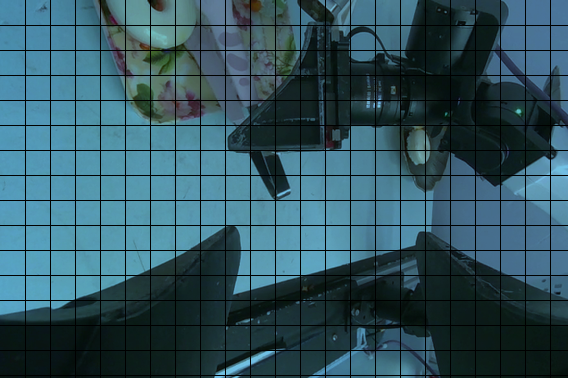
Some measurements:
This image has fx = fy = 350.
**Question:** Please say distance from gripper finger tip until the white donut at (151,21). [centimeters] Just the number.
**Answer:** 25

